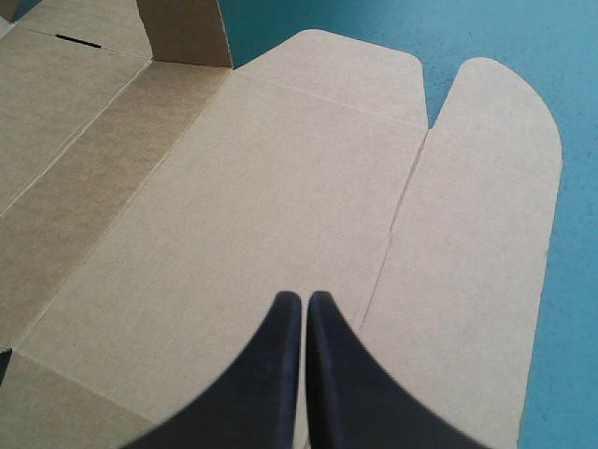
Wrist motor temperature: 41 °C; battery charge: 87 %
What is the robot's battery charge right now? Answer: The battery charge is 87 %.
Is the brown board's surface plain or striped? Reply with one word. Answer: Plain
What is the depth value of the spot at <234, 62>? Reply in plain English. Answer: 448 mm.
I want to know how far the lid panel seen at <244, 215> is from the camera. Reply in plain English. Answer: The depth is 340 mm.
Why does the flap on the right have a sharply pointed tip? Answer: The flap on the right actually has a rounded end, not a pointed tip.
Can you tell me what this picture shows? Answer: An unfolded piece of brown cardboard with creases and flaps lies on a teal surface, with two dark gripper fingers in front of it.
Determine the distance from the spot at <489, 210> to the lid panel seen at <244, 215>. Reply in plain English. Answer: That's roughly 178 mm.
